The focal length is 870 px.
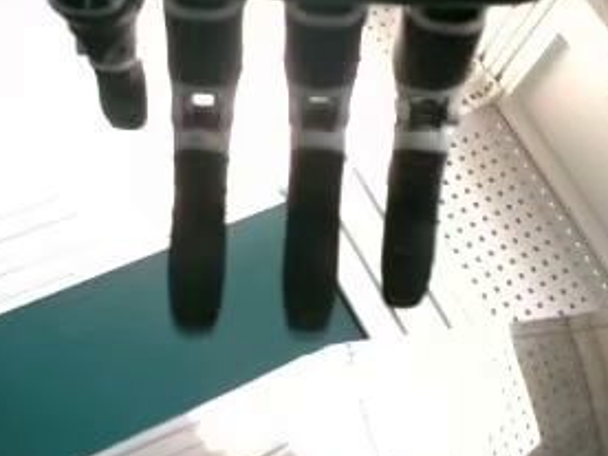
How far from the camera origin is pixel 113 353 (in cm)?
80.8

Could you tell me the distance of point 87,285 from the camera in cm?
82.8

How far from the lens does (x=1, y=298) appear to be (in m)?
0.796

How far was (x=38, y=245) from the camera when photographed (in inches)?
32.64

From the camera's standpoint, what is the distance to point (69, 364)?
791 millimetres

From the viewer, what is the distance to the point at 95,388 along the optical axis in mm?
789

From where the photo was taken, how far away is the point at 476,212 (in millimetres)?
976
